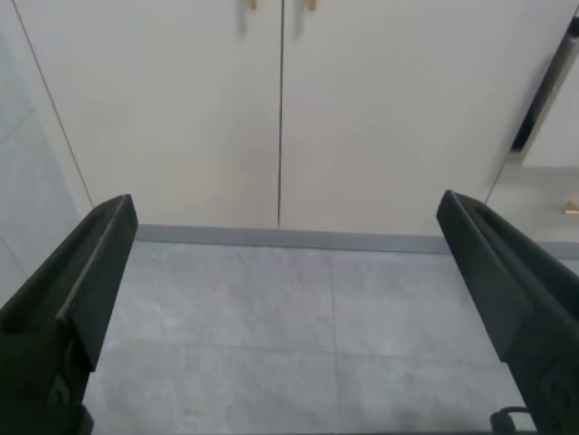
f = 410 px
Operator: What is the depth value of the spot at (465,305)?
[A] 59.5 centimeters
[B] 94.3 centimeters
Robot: B
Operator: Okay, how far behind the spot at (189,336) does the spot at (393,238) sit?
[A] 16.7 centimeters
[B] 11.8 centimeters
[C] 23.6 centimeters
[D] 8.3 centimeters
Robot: A
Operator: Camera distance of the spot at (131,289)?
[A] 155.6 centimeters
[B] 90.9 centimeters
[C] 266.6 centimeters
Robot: B
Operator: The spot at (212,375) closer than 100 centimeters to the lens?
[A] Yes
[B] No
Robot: A
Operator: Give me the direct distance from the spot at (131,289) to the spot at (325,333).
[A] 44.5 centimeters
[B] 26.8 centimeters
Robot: A
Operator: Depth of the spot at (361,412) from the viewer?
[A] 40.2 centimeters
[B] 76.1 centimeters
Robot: B
